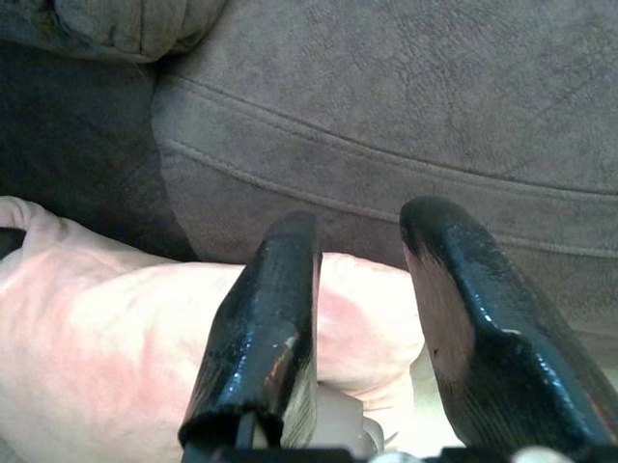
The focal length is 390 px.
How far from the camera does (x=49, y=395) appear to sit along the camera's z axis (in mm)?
268

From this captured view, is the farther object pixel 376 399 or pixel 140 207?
pixel 140 207

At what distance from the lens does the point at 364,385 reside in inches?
10.40

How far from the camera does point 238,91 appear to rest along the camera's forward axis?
8.88 inches

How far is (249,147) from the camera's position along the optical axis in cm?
23.2

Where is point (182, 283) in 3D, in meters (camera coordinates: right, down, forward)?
(-0.091, 0.045, 0.288)

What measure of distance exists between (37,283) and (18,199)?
98mm

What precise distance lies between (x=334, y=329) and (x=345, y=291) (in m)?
0.03

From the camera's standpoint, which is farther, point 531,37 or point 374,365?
point 374,365

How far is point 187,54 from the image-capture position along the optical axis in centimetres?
23.2

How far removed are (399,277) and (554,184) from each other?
0.10 meters

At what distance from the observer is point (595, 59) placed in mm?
211

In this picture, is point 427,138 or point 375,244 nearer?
point 427,138

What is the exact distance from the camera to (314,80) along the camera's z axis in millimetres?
222

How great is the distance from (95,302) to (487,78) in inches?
11.55

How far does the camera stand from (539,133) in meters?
0.21

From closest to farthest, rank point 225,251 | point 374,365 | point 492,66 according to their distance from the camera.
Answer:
1. point 492,66
2. point 374,365
3. point 225,251

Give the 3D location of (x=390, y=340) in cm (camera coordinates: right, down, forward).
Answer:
(5.5, 7.5, 24.8)

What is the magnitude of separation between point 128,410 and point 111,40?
0.744 feet

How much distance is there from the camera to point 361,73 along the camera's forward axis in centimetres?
22.0

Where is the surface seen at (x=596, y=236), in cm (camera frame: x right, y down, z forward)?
(17.5, 0.9, 23.1)

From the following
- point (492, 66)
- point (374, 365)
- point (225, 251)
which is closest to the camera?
point (492, 66)

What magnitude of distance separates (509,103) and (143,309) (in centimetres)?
26.6
